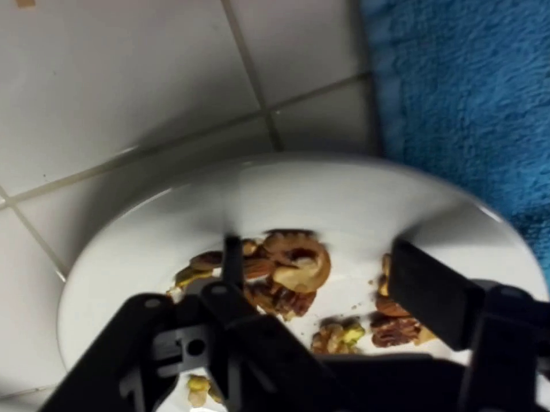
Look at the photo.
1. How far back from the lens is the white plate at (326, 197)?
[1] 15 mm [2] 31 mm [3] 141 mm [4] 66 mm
[3] 141 mm
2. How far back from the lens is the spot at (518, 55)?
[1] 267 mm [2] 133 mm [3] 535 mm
[2] 133 mm
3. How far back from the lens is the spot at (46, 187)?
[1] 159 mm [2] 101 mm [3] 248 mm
[1] 159 mm
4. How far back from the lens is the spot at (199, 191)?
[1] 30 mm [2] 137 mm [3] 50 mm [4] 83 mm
[2] 137 mm
